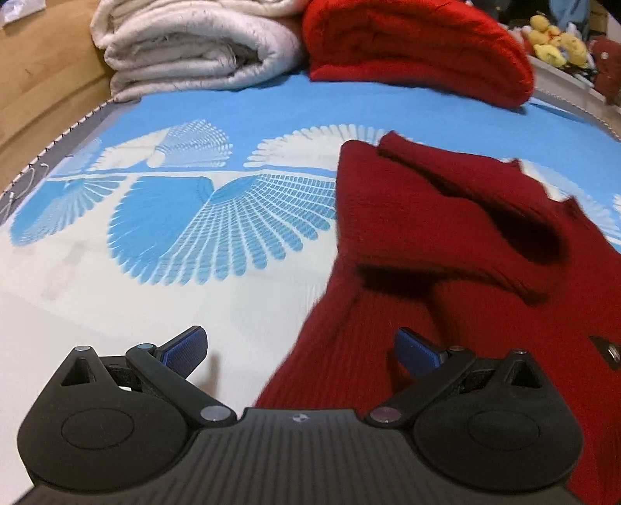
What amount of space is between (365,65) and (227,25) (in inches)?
12.74

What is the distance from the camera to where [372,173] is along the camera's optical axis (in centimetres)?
26.1

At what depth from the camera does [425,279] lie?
0.196m

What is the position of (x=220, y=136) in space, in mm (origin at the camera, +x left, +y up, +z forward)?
(137, 179, 406)

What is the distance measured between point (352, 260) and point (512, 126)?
0.560 m

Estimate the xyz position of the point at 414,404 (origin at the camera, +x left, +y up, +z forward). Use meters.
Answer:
(-0.027, -0.039, 0.065)

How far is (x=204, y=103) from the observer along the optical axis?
1.733 ft

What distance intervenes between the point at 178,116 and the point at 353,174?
42.4 centimetres

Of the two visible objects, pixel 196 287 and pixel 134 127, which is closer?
pixel 196 287

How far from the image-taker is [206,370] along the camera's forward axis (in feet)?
0.580

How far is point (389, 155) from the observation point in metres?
0.279

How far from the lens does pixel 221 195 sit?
11.95 inches

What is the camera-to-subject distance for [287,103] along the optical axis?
492mm

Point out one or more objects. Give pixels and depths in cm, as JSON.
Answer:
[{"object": "folded bright red blanket", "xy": [408, 43], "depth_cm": 48.8}, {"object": "small dark red knit sweater", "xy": [447, 233], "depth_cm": 20.3}, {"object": "rolled white blanket", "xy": [194, 51], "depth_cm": 53.8}, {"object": "bed sheet", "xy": [175, 214], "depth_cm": 28.6}]

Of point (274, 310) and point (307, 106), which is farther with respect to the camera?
point (307, 106)

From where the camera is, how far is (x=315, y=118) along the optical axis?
435 millimetres

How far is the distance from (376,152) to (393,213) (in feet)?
0.342

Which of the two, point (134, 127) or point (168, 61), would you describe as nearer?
point (134, 127)
